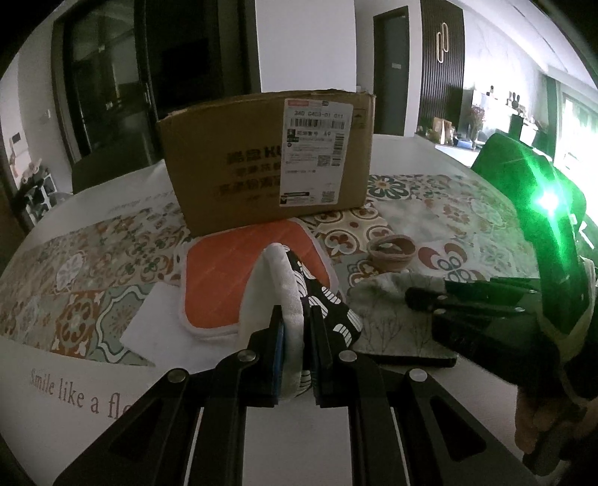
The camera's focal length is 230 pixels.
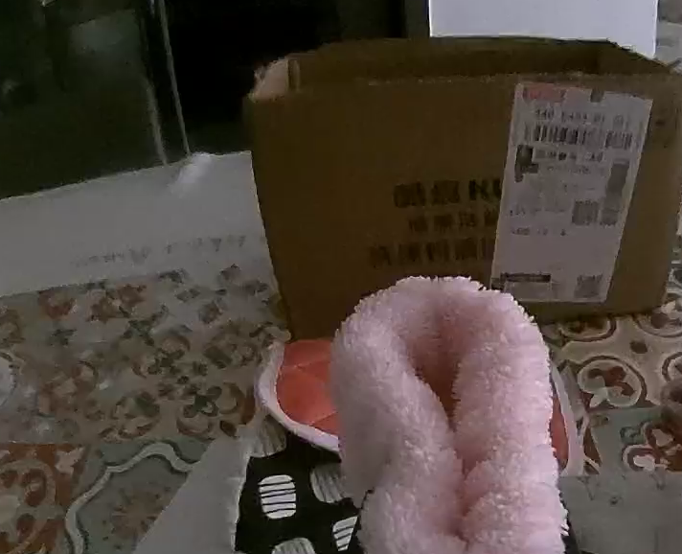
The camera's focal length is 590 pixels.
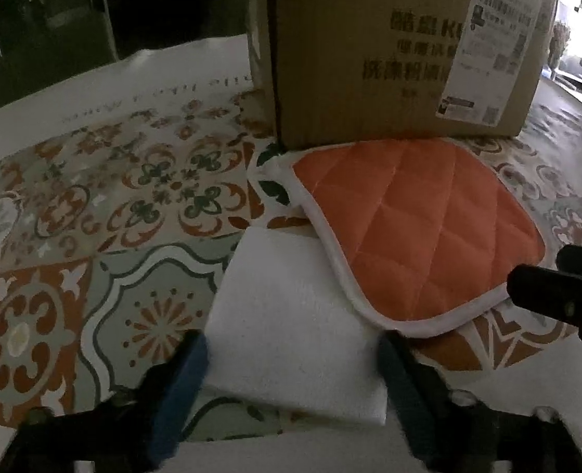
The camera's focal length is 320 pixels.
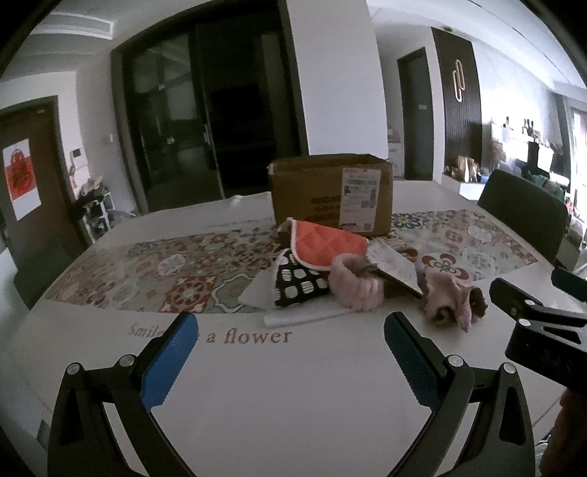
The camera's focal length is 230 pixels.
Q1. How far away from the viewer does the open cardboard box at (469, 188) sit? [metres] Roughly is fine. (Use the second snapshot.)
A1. 0.30 m

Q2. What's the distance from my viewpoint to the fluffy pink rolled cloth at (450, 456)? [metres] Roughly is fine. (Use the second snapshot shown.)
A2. 0.10 m

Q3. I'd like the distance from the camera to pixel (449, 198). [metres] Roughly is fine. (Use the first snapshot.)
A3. 0.33 m

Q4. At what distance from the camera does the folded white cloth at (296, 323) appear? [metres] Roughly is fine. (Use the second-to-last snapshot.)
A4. 0.13 m

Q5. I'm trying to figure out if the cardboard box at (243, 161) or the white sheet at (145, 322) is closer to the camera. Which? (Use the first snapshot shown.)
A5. the white sheet

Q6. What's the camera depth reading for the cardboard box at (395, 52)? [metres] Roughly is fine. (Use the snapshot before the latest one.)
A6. 0.17 m

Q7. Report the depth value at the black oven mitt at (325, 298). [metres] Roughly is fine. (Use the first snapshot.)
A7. 0.15 m

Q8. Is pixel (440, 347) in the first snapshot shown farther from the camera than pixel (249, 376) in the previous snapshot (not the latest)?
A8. yes

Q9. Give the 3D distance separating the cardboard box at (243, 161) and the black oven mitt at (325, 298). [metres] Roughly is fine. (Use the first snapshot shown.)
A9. 0.16 m

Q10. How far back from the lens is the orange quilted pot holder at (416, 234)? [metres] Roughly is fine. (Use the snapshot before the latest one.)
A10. 0.15 m

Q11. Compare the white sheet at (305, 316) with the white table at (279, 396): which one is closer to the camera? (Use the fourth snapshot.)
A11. the white table

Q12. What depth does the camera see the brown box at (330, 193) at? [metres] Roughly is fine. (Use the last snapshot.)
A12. 0.40 m

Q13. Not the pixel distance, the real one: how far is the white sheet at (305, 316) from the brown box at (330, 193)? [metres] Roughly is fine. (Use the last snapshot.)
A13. 0.23 m

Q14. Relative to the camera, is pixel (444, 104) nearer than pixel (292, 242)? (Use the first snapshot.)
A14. no

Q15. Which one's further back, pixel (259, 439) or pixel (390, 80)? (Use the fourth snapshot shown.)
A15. pixel (390, 80)

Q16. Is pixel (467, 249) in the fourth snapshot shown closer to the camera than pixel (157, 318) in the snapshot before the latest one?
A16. no

